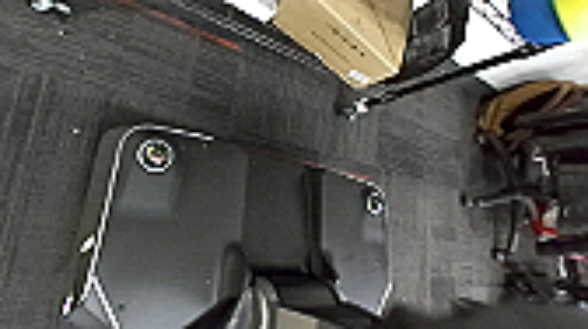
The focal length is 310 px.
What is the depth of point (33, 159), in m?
0.643
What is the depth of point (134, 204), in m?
0.492
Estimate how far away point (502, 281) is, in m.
1.811
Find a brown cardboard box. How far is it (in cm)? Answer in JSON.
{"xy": [351, 33], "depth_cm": 72.2}
